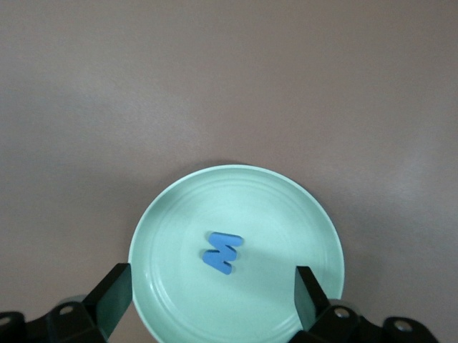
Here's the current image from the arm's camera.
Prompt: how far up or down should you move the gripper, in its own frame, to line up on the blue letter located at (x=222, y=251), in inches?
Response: Down by 0.9 in.

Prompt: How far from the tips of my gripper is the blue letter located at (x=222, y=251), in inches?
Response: Approx. 4.3 in.

